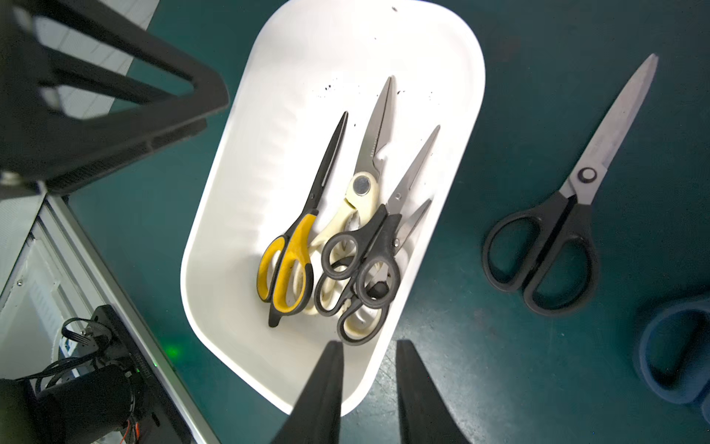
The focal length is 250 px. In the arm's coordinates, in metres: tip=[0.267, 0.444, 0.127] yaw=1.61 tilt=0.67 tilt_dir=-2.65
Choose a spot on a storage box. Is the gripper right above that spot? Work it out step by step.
Storage box: at (237, 200)
Where the gripper would land: (383, 329)
Gap right in the picture ~ -0.126 m
Gap up in the picture ~ 0.078 m
Picture right, in the arm's axes = (cos(yaw), sin(yaw)) = (cos(1.61), sin(1.61)) = (-0.039, 0.999)
Picture up, in the arm's axes = (-sin(yaw), cos(yaw)) = (-0.999, -0.039)
Move = gap right * picture right + gap up * picture up = -0.126 * (-0.039, 0.999) + 0.078 * (-0.999, -0.039) = (-0.073, -0.129) m
Goal = tip + move = (0.267, 0.444) + (-0.073, -0.129) = (0.194, 0.315) m
Length of the move = sqrt((-0.073)**2 + (-0.129)**2) = 0.148 m
Lined up (within 0.02 m)? 0.148 >= 0.02, so no
